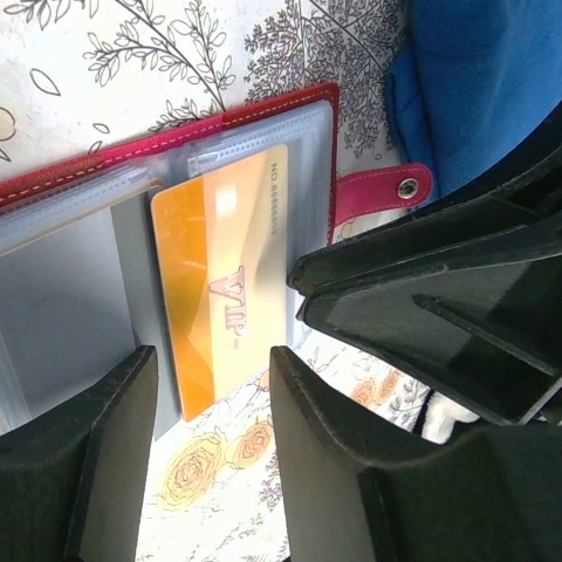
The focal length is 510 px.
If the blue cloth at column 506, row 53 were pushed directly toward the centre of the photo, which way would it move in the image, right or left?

Left.

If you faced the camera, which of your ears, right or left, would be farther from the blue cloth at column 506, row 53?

Right.

